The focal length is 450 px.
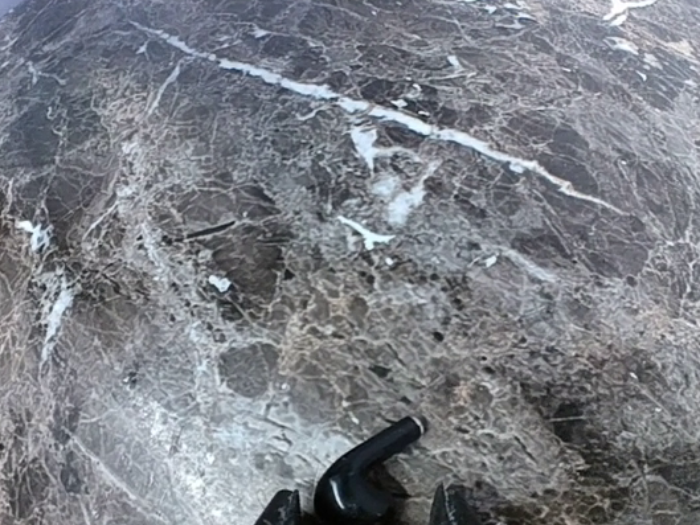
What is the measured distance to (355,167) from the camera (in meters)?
0.14

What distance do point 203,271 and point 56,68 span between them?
208 mm

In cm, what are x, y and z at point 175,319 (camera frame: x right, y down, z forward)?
(-5.2, 1.7, 12.8)

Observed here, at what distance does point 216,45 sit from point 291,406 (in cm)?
17.3

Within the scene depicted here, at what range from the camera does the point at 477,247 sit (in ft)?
0.41

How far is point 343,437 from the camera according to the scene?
0.11 meters

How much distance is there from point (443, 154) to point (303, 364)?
0.08 metres

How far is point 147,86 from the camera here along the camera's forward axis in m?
0.19

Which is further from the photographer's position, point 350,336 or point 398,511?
point 350,336

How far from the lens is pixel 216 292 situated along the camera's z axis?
0.13 meters

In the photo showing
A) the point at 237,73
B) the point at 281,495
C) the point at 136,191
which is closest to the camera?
the point at 281,495

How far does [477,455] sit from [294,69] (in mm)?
157

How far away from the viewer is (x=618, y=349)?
0.342 feet

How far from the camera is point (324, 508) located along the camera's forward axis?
0.09 metres

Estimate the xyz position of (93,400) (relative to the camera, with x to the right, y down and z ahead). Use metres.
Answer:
(-0.079, 0.041, 0.119)

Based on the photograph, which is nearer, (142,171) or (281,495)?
(281,495)

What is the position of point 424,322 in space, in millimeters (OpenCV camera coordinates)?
(19, 16, 117)

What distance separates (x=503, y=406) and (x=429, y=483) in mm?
26

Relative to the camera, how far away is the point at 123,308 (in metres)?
0.13

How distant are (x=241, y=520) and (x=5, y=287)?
5.25 inches

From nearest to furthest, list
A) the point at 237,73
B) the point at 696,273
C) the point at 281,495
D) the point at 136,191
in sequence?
the point at 281,495 < the point at 696,273 < the point at 136,191 < the point at 237,73

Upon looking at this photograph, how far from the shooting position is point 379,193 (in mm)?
139
